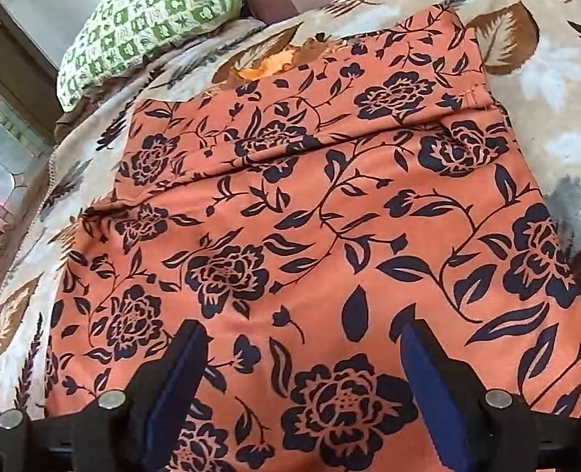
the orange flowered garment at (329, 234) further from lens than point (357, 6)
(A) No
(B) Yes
(A) No
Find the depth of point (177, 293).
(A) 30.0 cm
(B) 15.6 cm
(A) 30.0 cm
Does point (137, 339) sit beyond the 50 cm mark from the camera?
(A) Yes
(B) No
(B) No
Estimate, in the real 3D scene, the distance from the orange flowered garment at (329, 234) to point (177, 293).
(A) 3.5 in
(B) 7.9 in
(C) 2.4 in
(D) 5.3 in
(D) 5.3 in
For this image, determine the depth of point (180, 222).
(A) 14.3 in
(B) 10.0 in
(A) 14.3 in
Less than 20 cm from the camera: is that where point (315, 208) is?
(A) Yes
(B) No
(B) No
